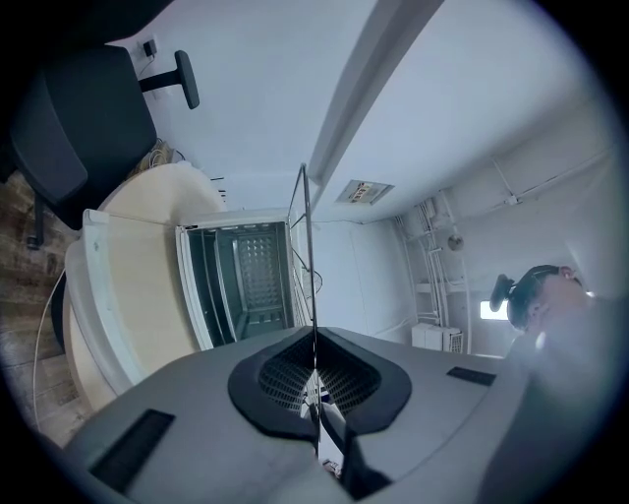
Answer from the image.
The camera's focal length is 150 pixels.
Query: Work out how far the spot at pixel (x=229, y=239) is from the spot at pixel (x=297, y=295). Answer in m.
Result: About 0.321 metres apart.
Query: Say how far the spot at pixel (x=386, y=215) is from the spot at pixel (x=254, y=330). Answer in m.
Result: Estimated: 2.413 metres.
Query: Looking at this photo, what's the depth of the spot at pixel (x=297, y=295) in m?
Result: The spot at pixel (x=297, y=295) sits about 0.321 metres away.
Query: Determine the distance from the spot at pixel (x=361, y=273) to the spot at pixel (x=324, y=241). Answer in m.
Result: Straight line: 0.716 metres.
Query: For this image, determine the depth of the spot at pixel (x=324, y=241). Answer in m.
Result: About 2.059 metres from the camera.
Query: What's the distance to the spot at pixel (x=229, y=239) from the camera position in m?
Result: About 0.462 metres.
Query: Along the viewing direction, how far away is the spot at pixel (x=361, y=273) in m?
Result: It's 2.123 metres away.
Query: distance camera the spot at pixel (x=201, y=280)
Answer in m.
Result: Close to 0.307 metres.
